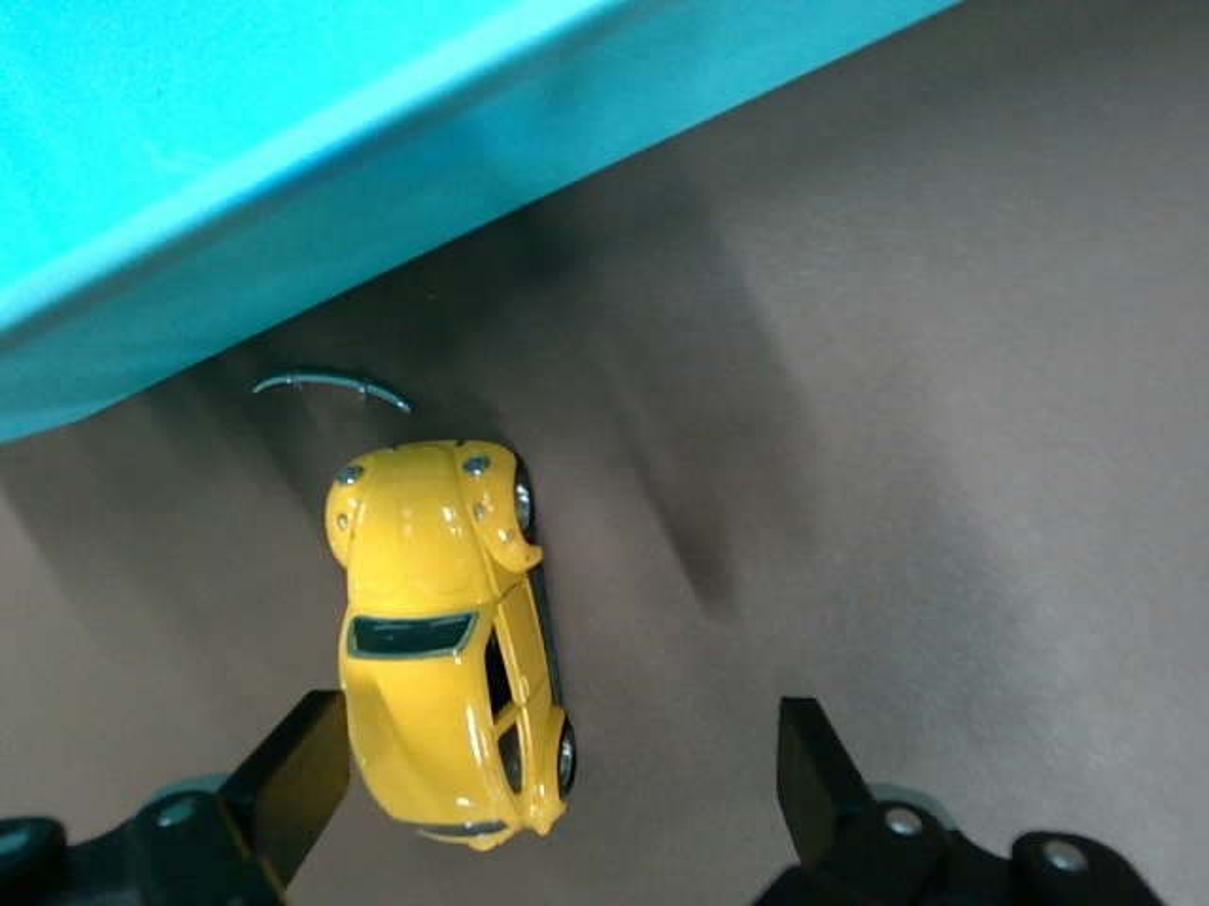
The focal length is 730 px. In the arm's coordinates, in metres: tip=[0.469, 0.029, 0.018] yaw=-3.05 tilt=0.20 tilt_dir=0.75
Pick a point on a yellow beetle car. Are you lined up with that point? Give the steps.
Yellow beetle car: pixel (459, 727)
Where the gripper would land: (587, 676)
Offset right in the image ≈ -0.022 m
Offset up in the image ≈ 0.005 m (measured in the arm's xy plane; from this camera angle, the point appears below the landing spot)
Image right, in the arm's axes = (cos(yaw), sin(yaw)) = (cos(-3.05), sin(-3.05)) = (-0.996, -0.091)
Image up, in the arm's axes = (-sin(yaw), cos(yaw)) = (0.091, -0.996)
Move = offset right · image right + offset up · image up = -0.022 · (-0.996, -0.091) + 0.005 · (0.091, -0.996) = (0.022, -0.003) m
New position = tip + move = (0.469, 0.029) + (0.022, -0.003) = (0.491, 0.026) m
Distance to move = √(0.022² + (-0.003)²) = 0.022 m
Lined up (within 0.02 m)? 0.022 ≥ 0.02, so no
